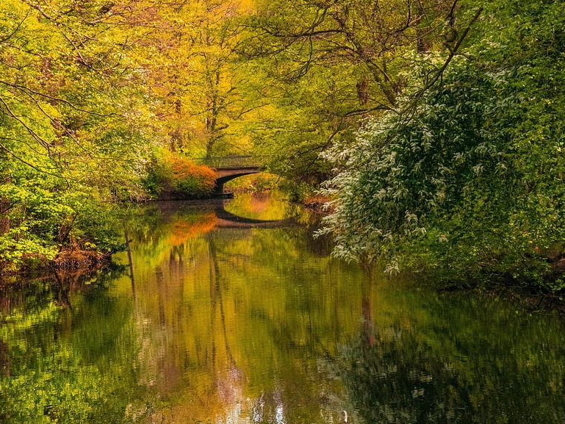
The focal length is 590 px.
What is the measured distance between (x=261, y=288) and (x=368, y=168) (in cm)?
457

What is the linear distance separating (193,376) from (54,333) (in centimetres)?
415

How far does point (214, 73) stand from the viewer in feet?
115

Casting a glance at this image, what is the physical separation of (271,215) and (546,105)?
26.0m

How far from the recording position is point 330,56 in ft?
54.6

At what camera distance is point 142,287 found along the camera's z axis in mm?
16124

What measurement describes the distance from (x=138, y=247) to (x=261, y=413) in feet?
55.2

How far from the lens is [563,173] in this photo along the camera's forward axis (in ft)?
29.2

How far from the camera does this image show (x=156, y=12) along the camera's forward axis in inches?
667

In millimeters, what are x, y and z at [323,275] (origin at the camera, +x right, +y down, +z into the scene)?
(1140, 1781, 16516)

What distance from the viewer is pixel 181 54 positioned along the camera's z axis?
18.0m

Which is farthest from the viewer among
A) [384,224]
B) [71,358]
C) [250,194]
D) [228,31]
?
[250,194]

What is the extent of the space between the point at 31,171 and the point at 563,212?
11354 millimetres

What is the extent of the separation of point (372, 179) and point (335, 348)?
397cm

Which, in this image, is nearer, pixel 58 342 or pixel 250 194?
pixel 58 342

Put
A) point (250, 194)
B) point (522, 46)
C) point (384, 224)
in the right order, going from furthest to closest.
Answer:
1. point (250, 194)
2. point (384, 224)
3. point (522, 46)

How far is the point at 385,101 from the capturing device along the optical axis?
18.7 m

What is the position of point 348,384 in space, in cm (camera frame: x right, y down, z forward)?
(98, 257, 886)

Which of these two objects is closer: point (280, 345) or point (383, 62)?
point (280, 345)

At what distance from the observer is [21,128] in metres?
13.0

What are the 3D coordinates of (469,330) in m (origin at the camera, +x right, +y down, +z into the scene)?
(3.52, 2.22, 11.23)

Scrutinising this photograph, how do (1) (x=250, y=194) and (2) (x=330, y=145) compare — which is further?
(1) (x=250, y=194)

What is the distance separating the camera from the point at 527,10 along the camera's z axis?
7847 mm
